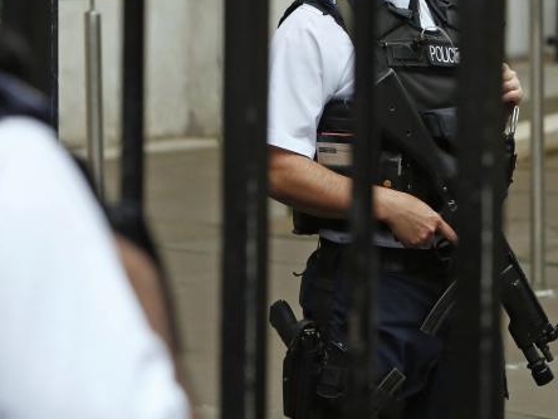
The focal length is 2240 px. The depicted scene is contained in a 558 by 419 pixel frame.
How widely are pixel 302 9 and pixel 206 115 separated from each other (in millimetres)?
6885

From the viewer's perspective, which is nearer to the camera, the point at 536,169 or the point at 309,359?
the point at 309,359

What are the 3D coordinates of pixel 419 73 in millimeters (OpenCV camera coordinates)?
(329, -319, 5247)

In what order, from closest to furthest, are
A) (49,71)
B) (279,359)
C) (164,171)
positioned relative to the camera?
(49,71) < (279,359) < (164,171)

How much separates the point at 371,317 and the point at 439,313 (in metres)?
2.26

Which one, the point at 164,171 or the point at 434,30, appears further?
the point at 164,171

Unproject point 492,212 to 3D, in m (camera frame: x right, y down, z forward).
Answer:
(0.26, 0.00, 2.75)

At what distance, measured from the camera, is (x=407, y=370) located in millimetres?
5114

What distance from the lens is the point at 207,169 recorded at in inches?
452

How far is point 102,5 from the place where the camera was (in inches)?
458

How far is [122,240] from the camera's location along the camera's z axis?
7.90 ft

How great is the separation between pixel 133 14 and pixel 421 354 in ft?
7.54

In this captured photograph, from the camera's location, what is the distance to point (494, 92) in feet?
8.94

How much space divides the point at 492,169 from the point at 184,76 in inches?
373

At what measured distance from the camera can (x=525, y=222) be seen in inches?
402

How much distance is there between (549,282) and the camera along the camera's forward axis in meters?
9.09

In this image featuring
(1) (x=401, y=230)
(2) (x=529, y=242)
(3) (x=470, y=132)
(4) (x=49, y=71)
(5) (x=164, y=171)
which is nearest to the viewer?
(3) (x=470, y=132)

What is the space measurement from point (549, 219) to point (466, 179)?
305 inches

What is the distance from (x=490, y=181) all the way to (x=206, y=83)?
31.1 ft

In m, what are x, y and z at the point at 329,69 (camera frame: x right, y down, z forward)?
(0.12, -0.33, 5.26)

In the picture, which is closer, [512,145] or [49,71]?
[49,71]

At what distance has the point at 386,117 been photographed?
5178 mm

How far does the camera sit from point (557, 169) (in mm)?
11719
